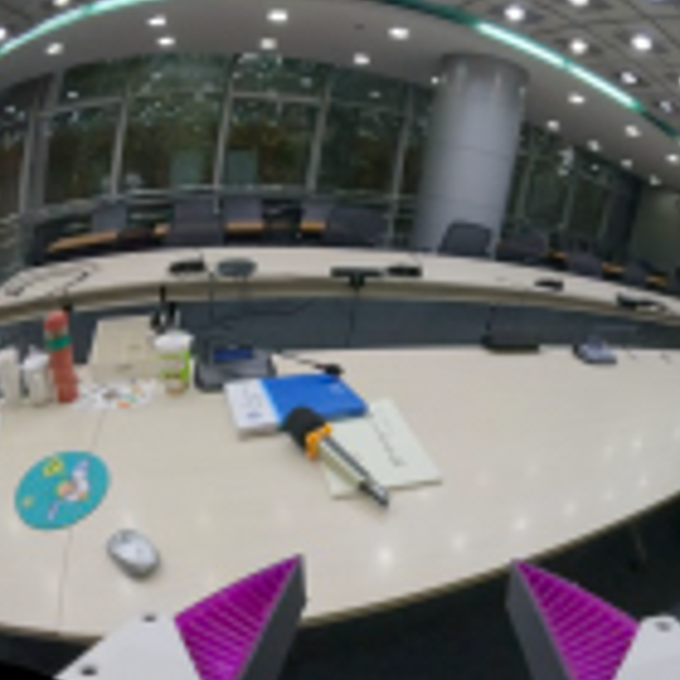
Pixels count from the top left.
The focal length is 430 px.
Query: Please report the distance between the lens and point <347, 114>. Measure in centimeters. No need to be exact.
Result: 536
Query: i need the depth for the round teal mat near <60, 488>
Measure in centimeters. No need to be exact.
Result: 63
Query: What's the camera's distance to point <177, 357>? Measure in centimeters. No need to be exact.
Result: 94
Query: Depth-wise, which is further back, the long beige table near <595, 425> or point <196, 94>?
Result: point <196, 94>
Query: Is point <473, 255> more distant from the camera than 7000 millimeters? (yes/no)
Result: No.
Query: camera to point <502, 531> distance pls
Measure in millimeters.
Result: 632
